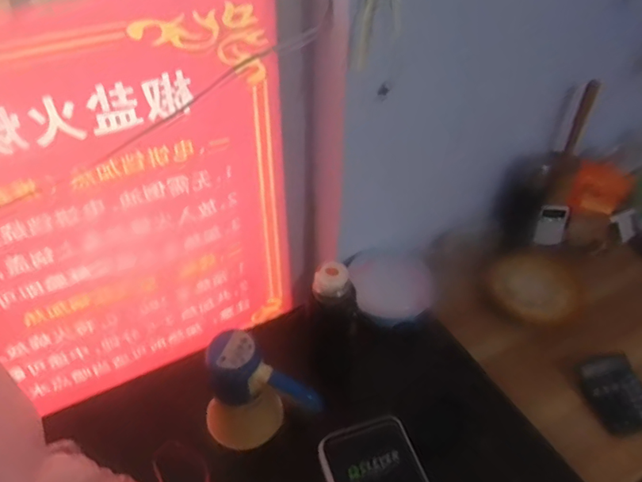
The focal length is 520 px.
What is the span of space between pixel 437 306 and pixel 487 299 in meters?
0.124

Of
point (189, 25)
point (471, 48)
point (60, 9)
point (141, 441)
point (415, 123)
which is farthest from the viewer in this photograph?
point (415, 123)

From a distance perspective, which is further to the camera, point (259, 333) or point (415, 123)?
point (415, 123)

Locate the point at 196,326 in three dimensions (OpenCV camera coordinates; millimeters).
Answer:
(-287, 196, 1201)

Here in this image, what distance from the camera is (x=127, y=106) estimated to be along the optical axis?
0.800 m

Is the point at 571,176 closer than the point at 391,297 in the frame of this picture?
No

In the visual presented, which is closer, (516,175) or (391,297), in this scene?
(391,297)

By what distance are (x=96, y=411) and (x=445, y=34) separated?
1.287 metres

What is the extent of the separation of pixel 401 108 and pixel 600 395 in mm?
1026

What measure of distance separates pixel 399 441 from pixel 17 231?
2.340 feet

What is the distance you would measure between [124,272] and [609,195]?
116.7 cm

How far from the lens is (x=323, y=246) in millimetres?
1170

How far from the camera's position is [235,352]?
775 mm

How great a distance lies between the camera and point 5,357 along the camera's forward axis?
1.006 meters

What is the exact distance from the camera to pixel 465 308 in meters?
1.290

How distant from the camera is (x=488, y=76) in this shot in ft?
4.888

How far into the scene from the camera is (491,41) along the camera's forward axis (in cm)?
142.2

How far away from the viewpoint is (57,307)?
100.3 cm

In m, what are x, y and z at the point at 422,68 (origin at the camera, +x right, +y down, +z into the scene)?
(0.305, -0.521, 1.578)

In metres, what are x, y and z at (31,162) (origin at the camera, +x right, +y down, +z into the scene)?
(-0.438, -0.118, 0.790)

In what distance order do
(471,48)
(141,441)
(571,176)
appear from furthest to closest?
(471,48), (571,176), (141,441)

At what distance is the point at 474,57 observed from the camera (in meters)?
1.481

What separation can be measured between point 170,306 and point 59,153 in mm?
437
